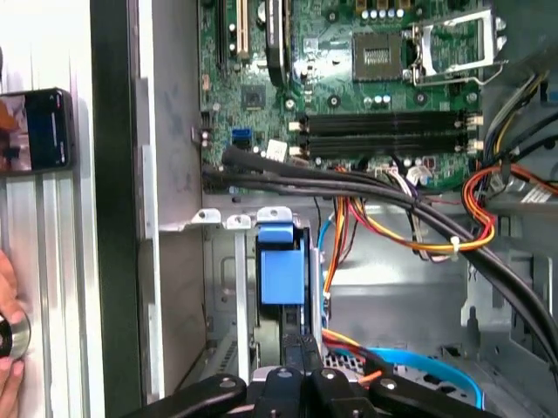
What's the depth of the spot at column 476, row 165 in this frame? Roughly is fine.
0.29 m
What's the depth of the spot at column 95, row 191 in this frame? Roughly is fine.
0.16 m
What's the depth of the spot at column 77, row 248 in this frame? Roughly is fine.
0.35 m
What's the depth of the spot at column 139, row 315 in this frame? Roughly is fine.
0.16 m
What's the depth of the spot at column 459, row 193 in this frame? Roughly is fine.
0.30 m
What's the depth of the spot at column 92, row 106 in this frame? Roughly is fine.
0.16 m
